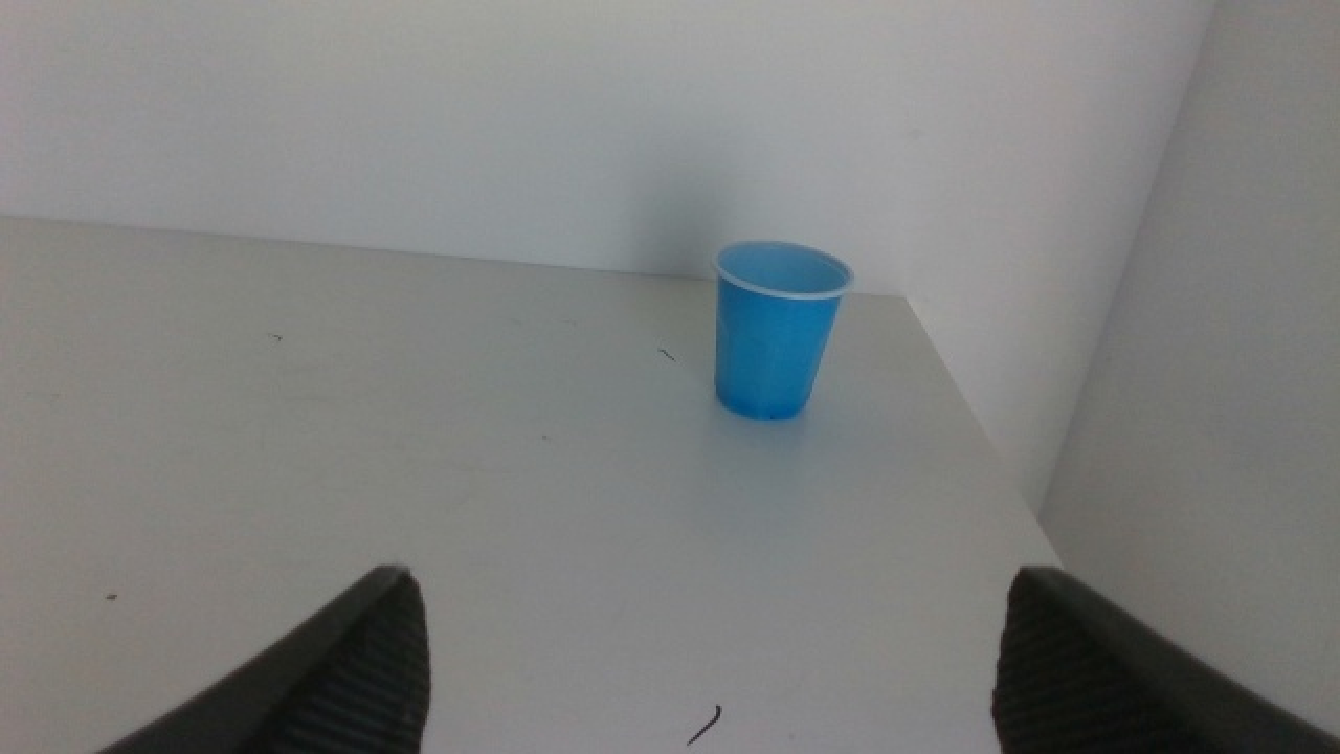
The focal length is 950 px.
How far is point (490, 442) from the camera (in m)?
0.45
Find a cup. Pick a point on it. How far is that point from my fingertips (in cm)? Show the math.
Where the fingertips would meet: at (723, 627), depth ≈ 11.9 cm
Cup: at (775, 342), depth ≈ 46.7 cm
Ahead = object depth − fingertip depth = 46.7 − 11.9 = 34.8 cm
Right of the fingertips ≈ 4.5 cm
Down from the fingertips ≈ -4.8 cm
Total distance = √(ahead² + right² + down²) = √(34.8² + 4.5² + (-4.8)²) = 35.4 cm
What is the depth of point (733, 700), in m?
0.32
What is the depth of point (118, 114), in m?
0.59
